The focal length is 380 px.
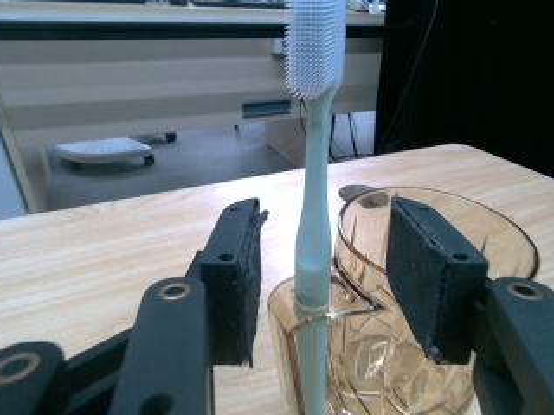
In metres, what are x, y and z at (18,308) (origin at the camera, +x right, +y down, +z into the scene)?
(-0.166, 0.065, 0.243)

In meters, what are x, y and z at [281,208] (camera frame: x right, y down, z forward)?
(0.004, 0.001, 0.366)

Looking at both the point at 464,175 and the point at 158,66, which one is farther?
the point at 158,66

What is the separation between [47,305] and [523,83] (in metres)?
1.361

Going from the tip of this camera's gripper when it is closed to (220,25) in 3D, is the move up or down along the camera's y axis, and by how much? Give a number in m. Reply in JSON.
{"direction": "up", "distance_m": 0.488}

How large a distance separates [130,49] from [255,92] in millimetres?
440

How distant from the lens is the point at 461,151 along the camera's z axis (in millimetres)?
512

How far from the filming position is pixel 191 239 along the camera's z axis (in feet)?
1.036

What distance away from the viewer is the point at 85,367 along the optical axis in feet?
0.202

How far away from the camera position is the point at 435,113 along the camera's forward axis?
1342mm

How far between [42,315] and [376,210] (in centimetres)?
21.5

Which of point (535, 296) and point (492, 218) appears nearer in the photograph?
point (535, 296)

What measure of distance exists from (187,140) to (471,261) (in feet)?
6.954

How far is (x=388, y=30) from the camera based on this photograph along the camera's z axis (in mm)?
1173

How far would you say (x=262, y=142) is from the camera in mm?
2099

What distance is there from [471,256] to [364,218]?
0.354 feet

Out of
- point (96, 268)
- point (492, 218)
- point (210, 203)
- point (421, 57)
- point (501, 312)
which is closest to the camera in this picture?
point (501, 312)

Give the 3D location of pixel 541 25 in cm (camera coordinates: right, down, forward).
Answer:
(77.2, -53.5, 107.1)

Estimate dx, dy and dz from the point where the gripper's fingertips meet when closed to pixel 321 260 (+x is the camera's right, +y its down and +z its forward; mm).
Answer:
(0, 7, -8)

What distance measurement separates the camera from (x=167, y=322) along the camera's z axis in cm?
6.2

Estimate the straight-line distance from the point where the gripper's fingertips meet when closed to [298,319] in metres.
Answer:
0.028

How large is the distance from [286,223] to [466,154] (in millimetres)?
306

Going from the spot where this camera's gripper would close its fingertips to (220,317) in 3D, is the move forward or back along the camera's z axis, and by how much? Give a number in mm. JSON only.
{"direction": "back", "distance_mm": 37}

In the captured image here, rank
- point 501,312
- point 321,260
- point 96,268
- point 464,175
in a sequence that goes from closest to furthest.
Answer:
1. point 501,312
2. point 321,260
3. point 96,268
4. point 464,175

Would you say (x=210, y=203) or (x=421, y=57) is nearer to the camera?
(x=210, y=203)

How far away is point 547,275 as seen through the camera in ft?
0.927

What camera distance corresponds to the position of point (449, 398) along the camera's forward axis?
0.468 ft
